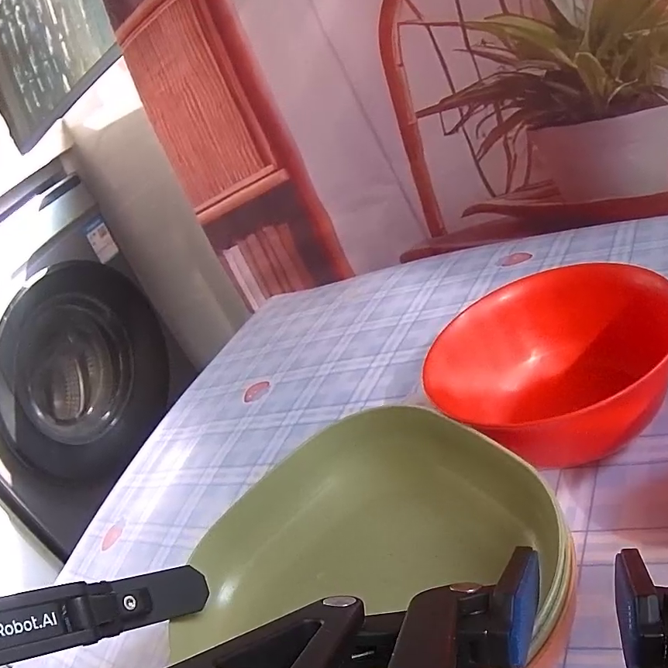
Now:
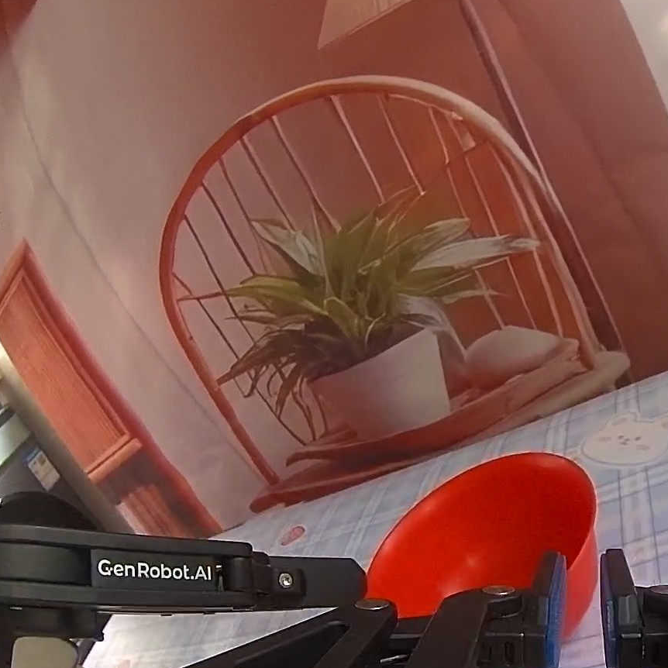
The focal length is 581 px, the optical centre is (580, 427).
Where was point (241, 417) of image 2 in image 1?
[429, 157]
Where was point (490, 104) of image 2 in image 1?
out of view
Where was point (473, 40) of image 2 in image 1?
out of view
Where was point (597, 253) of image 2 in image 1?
out of view
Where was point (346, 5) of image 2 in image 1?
out of view
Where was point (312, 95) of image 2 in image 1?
out of view
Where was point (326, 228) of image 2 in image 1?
out of view
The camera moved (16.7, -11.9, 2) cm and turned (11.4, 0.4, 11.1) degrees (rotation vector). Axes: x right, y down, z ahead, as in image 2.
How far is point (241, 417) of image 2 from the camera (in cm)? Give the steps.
In image 1: (429, 157)
Lens distortion: too large to triangulate
Depth by eye ≈ 54.3 cm
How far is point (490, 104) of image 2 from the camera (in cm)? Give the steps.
In image 1: out of view, so can't triangulate
Depth by eye ≈ 39.1 cm
